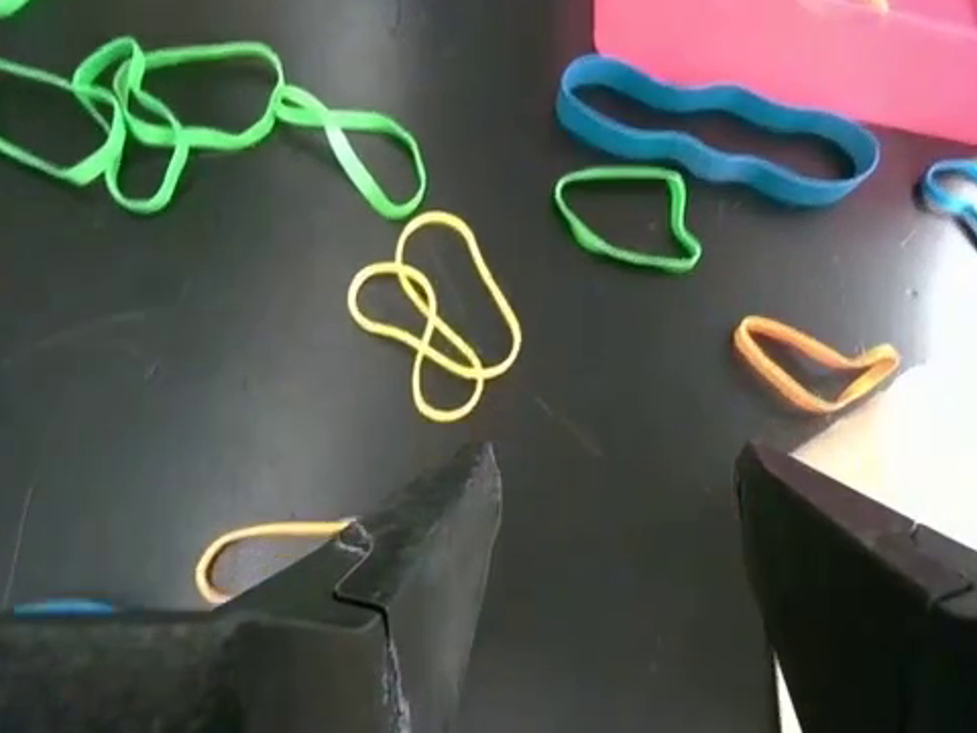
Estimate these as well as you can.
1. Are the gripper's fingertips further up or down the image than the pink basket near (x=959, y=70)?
down
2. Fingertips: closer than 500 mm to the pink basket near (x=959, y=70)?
yes
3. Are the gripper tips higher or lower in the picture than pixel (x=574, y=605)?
higher
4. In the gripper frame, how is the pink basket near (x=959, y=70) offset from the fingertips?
right: 172 mm, then up: 76 mm, then forward: 237 mm
